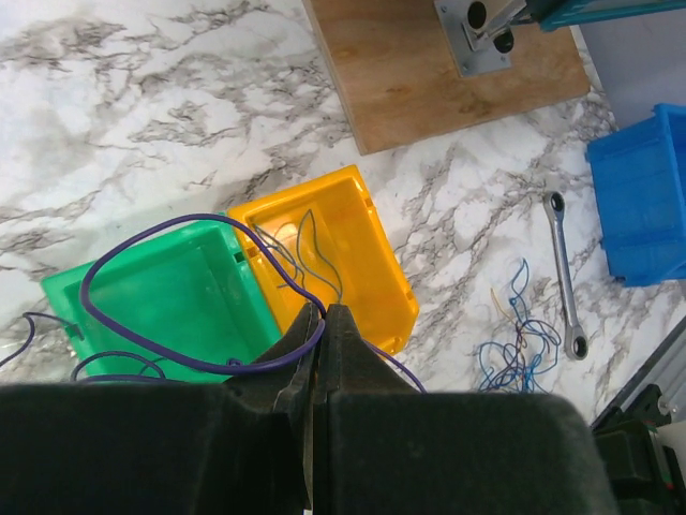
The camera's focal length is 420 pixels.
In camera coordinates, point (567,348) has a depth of 56.4cm.
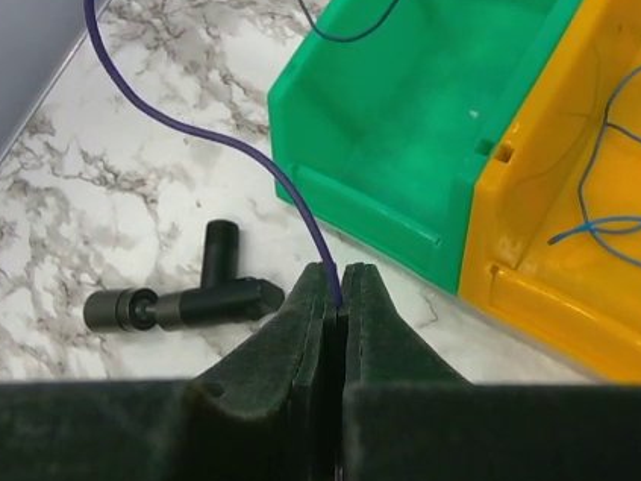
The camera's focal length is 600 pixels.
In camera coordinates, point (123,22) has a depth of 50.8cm.
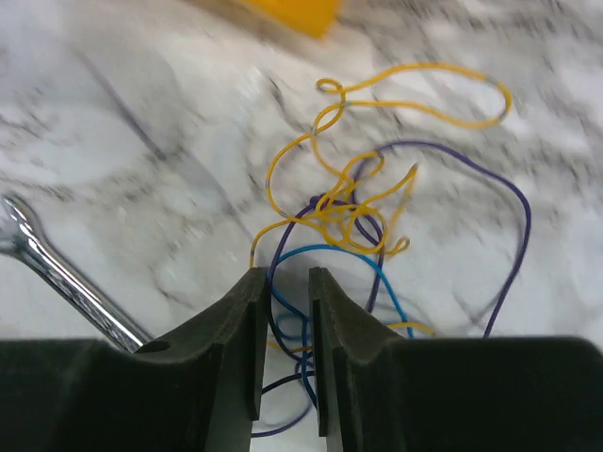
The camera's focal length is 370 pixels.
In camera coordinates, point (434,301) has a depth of 15.3cm.
